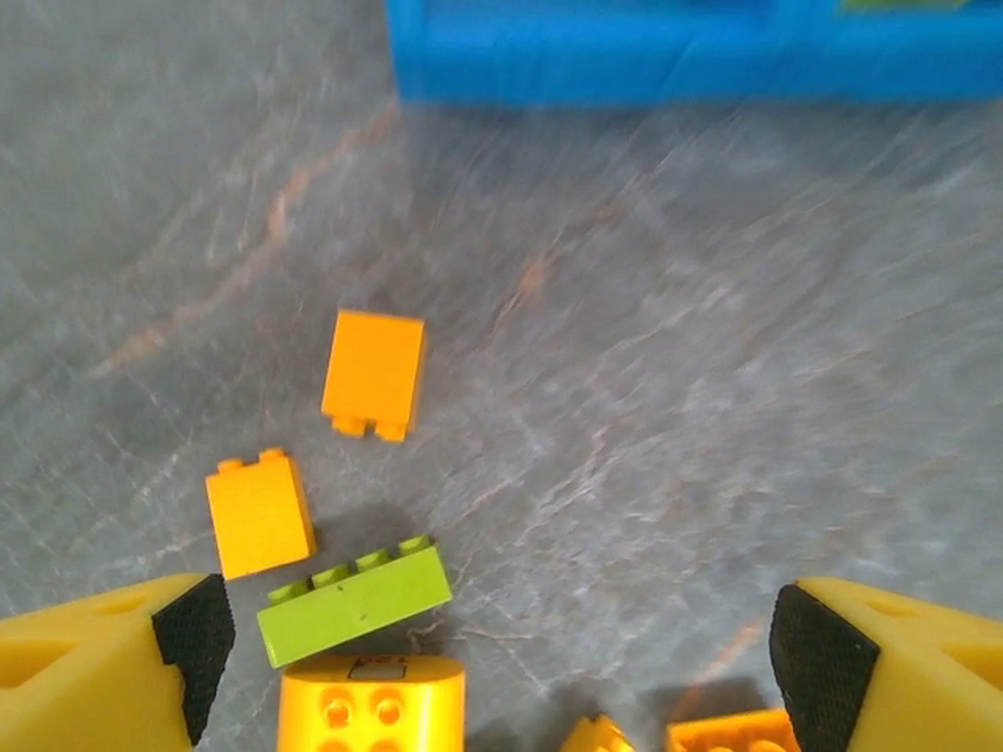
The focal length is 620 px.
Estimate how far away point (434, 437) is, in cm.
25.1
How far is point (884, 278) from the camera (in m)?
0.274
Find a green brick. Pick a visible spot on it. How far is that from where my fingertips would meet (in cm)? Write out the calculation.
Where the fingertips would meet: at (501, 605), depth ~ 9.4 cm
Green brick: at (354, 600), depth ~ 20.7 cm
Ahead = object depth - fingertip depth = 20.7 - 9.4 = 11.3 cm
Right of the fingertips ~ -4.8 cm
Down from the fingertips ~ 4.1 cm
Total distance = sqrt(ahead**2 + right**2 + down**2) = sqrt(11.3**2 + (-4.8)**2 + 4.1**2) = 12.9 cm
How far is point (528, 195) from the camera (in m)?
0.274
